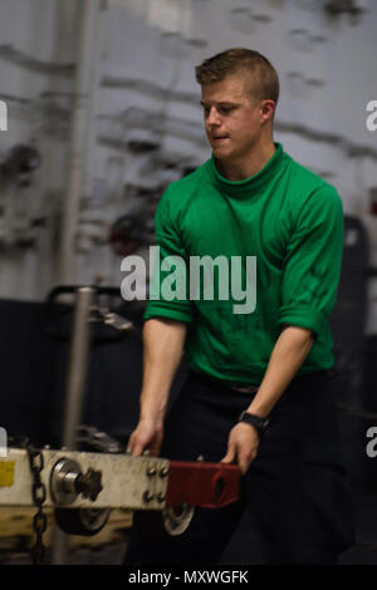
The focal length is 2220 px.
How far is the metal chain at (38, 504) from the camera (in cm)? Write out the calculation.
Endpoints: (22, 438), (43, 561)
Physical size: about 28.0 cm
Size in the image = sqrt((43 - 22)^2 + (561 - 438)^2) = 125 px
Distance = focal length * physical size / size in the image = 2220 * 28.0 / 125 = 497.3 cm
